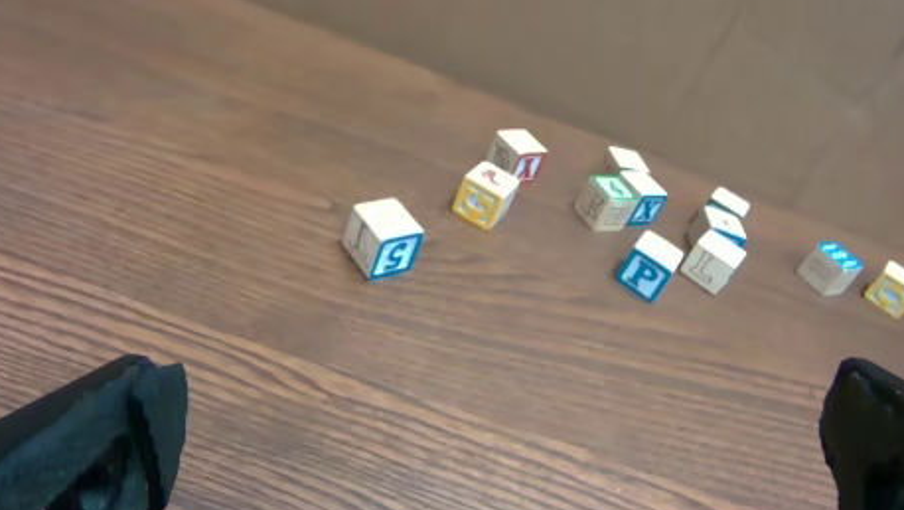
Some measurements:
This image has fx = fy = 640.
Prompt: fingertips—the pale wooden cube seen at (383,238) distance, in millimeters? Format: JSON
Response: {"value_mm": 250}

